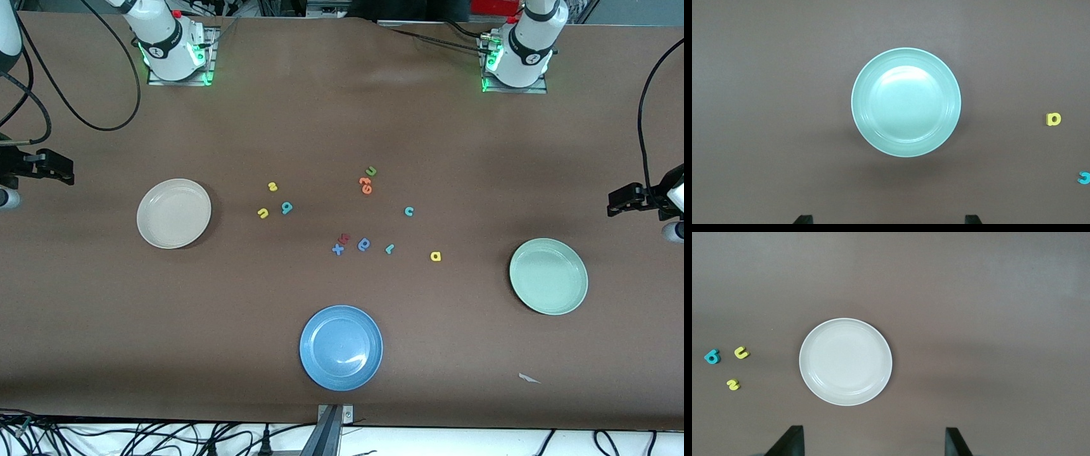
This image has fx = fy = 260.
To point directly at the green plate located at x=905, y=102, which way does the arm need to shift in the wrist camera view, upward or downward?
up
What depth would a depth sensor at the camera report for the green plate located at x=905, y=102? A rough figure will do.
48cm
